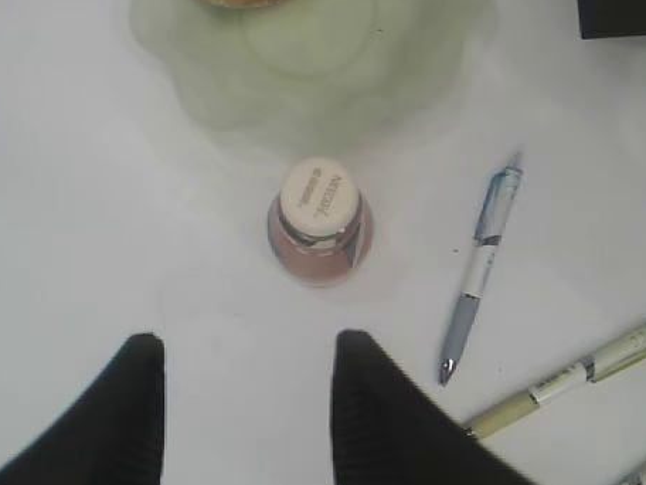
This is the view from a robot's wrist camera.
Relative to the gripper, how far over to the left or right is the silver pen at pixel 503,187? Roughly is fine. Don't use digits. -> right: sixteen centimetres
What distance along the pointing axis separates the jaws from the cream-barrelled pen at pixel 638,343? Roughly is fine. Don't use digits. -> twenty-five centimetres
Distance from the jaw tips to the silver pen at pixel 503,187 along the approach axis? Roughly is fine. Don't use digits. -> thirty centimetres
To get my fingers lined up with the cream-barrelled pen at pixel 638,343, which way and how far do I move sideways? Roughly is fine. Don't use digits. -> right: twenty-three centimetres
